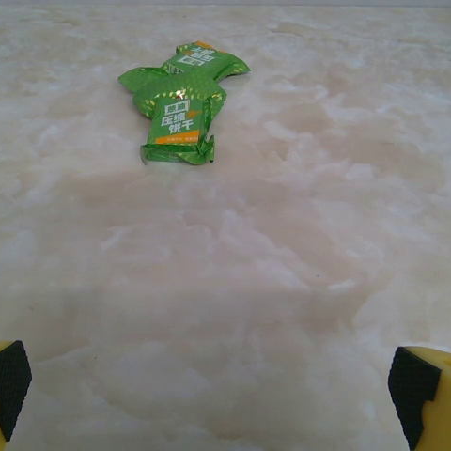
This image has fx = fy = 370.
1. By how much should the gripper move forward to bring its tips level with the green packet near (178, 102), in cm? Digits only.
18
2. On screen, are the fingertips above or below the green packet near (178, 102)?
below
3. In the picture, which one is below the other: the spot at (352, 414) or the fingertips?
the spot at (352, 414)
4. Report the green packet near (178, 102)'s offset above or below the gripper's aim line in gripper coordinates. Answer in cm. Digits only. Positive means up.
4
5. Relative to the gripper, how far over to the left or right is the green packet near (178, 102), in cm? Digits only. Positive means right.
-2
